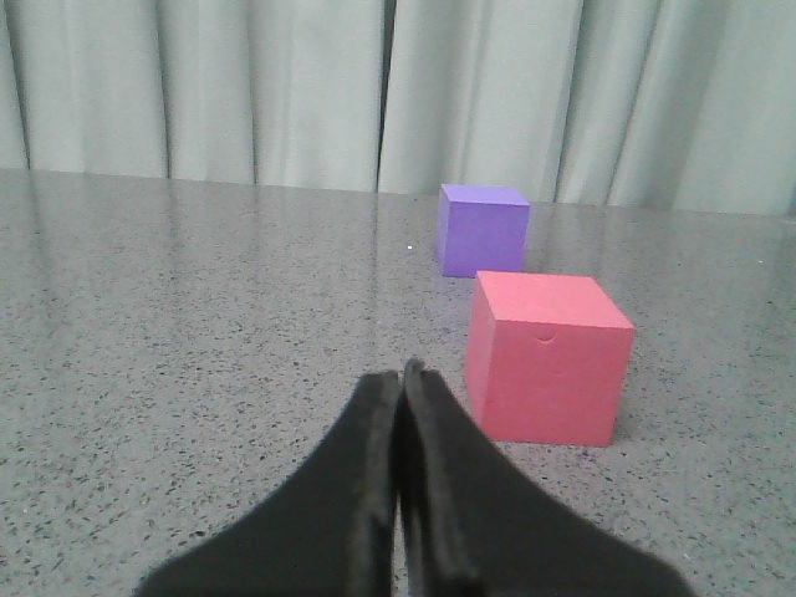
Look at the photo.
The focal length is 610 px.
How far forward along the gripper's pointing direction does the pink-red cube located at x=551, y=338 sit relative to the gripper's fingertips? [m]
0.138 metres
Should the TCP slide left or right to align with the purple cube located at x=481, y=220?
Right
Should the TCP slide left or right to align with the pink-red cube located at x=551, y=338?
Right
